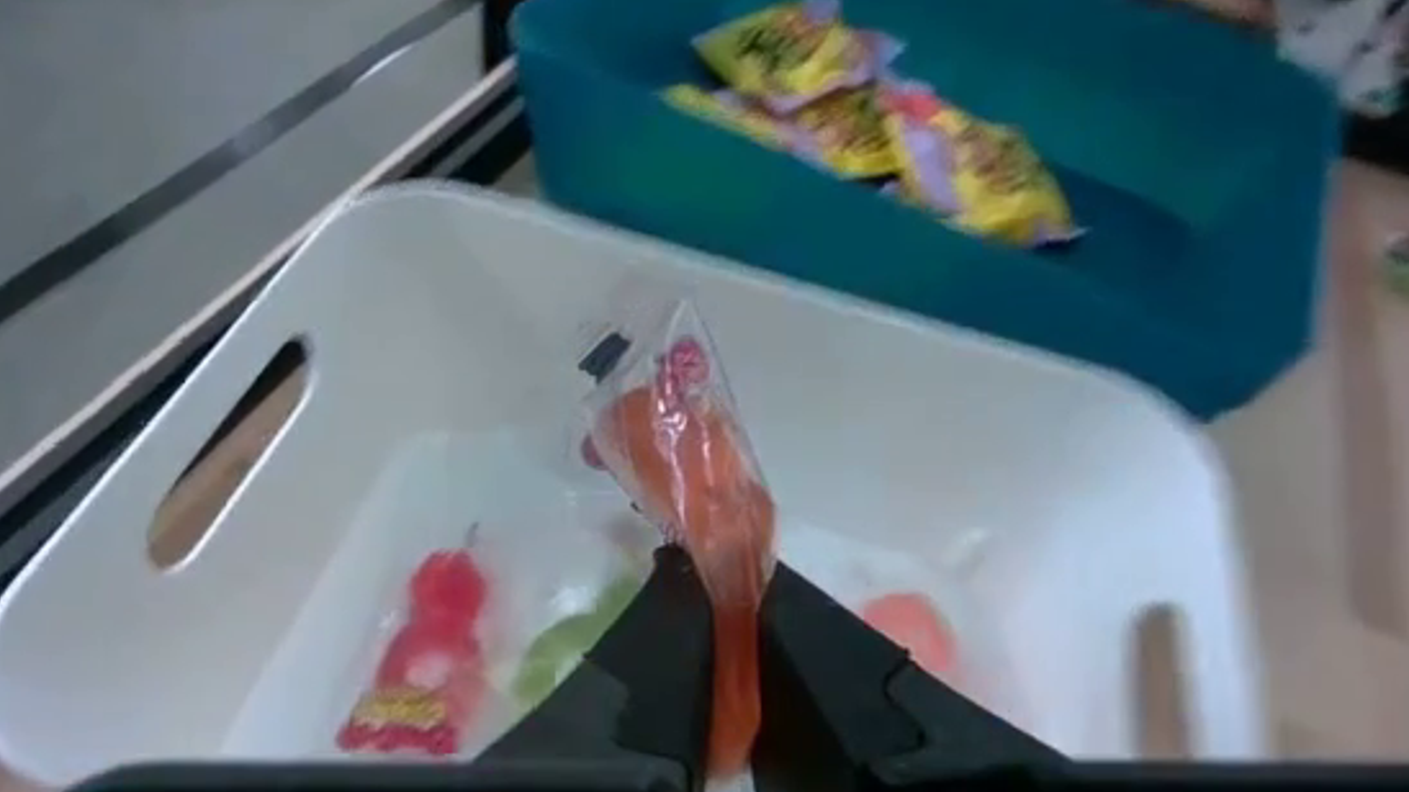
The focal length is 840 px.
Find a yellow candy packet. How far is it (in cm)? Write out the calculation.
Pixel: (973, 168)
Opposite edges: (888, 131), (1073, 221)
Size in the image = √((1073 − 888)² + (221 − 131)²) = 206 px
Physical size ≈ 8.6 cm
Distance from the camera = focal length × physical size / size in the image = 840 × 8.6 / 206 = 35.1 cm
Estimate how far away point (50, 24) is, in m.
1.861
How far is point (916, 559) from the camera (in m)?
0.227
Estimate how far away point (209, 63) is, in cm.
184.3
